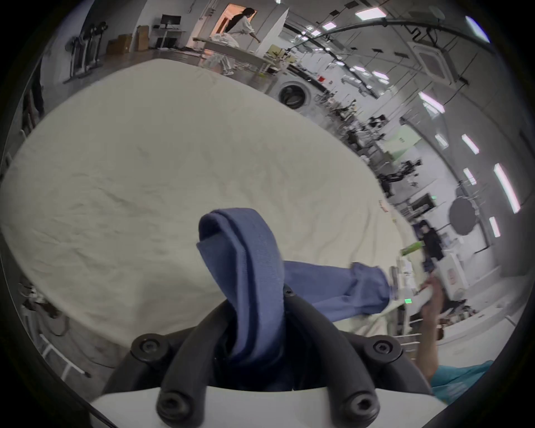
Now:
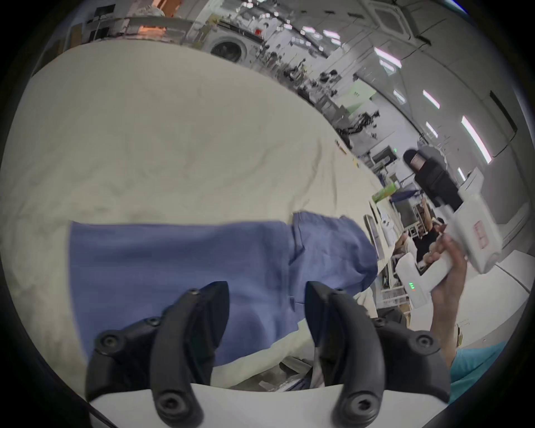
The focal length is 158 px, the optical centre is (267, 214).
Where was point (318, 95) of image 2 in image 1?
[366, 138]
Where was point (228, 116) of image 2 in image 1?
[322, 195]
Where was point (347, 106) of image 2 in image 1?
[392, 152]
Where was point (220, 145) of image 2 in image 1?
[323, 219]
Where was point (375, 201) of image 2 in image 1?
[403, 255]
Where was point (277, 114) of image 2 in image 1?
[344, 186]
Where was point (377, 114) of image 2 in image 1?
[419, 162]
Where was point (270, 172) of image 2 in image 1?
[343, 237]
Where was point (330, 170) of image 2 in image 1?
[373, 232]
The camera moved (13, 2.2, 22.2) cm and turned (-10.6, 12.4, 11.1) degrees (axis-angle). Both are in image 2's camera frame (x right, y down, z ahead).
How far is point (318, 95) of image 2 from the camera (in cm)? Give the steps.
Match in image 1: (366, 138)
Lens distortion: too large to triangulate
Depth by eye ≈ 411.8 cm
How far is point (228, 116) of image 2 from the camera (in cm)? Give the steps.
Match in image 1: (322, 195)
Lens distortion: too large to triangulate
Depth by eye ≈ 27.8 cm
